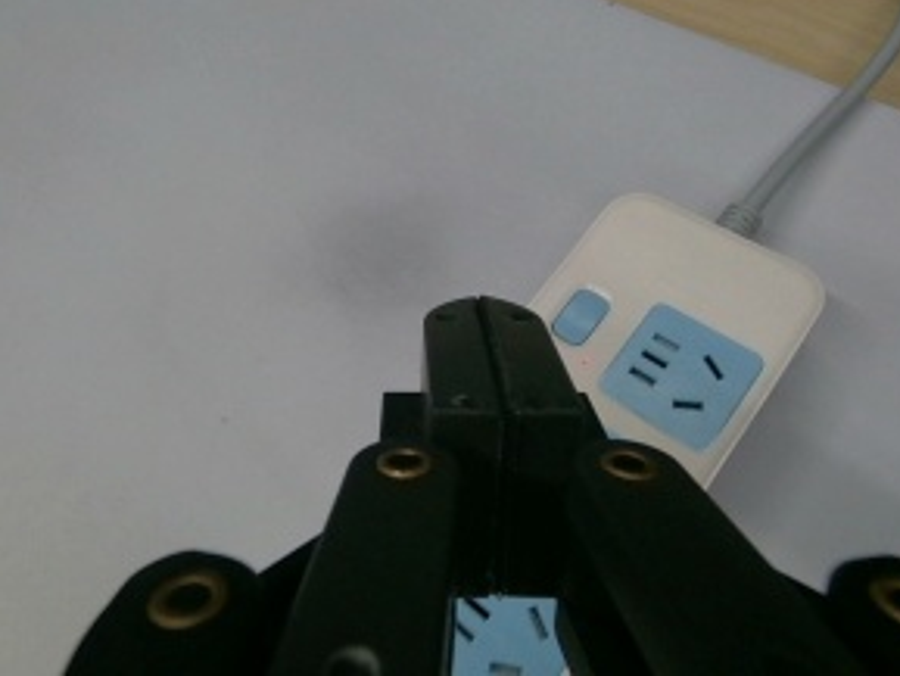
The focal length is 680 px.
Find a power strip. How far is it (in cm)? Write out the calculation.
Pixel: (677, 306)
Opposite edges: (565, 260), (770, 391)
Size in the image = √((770 − 565)² + (391 − 260)²) = 243 px
True size ≈ 6.8 cm
Depth = focal length × true size ÷ size in the image = 680 × 6.8 ÷ 243 = 19.0 cm
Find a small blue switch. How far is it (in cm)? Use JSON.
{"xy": [583, 309], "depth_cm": 20.4}
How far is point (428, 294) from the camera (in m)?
0.251
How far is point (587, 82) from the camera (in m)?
0.281
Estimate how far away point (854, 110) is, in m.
0.249
